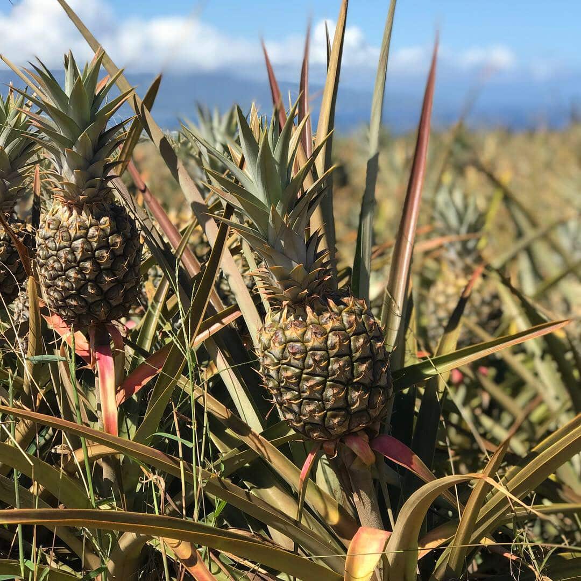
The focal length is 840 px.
### The surface at [333, 340] and the red-tinged leaf near [409, 221]: which one is nearer to the camera? Reply in plain English.
That would be the surface at [333, 340].

### How far is the red-tinged leaf near [409, 221] located from the pineapple near [303, 294]? (Unit: cm) Reply in plain English.
Best guess: 23.4 cm.

### Give me the depth of the pineapple crown near [274, 202]. (Unit: cm) Reply in plain English.
That's 77.2 cm.

### Can you tell how far the background pineapple plant near [457, 267] is from the camera? (Unit: cm) Reply in plain English.
Roughly 184.0 cm.

### What's the distance to the pineapple near [303, 294] from the camera position? (Unit: cm) Reply in plain English.
About 77.5 cm from the camera.

